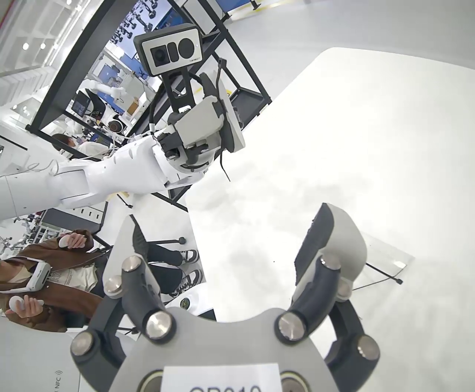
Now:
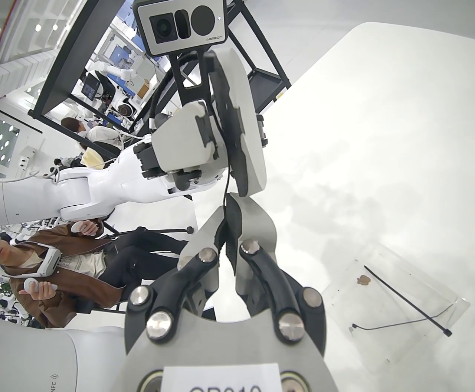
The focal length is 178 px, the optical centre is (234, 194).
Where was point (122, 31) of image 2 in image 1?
[111, 50]
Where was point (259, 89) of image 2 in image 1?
[244, 106]
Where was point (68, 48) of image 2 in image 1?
[68, 67]
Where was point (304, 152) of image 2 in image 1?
[284, 156]
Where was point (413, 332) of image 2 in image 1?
[378, 290]
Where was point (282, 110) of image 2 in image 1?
[263, 122]
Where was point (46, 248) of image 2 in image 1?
[36, 262]
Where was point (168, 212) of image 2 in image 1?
[159, 225]
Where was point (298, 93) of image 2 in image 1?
[277, 108]
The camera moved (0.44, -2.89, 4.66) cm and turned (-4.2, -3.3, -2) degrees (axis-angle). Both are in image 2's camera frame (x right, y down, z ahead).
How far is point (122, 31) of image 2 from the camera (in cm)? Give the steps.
Match in image 1: (111, 50)
Lens distortion: too large to triangulate
Depth by eye ~ 257.1 cm
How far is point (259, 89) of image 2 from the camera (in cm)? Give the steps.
Match in image 1: (244, 106)
Lens distortion: small
With the camera's turn undone = (244, 106) rotated by (4.2, 3.3, 2) degrees = (258, 89)
Disparity in x = 258 - 259 = -1 px, too small to triangulate
Depth by eye ~ 88.0 cm
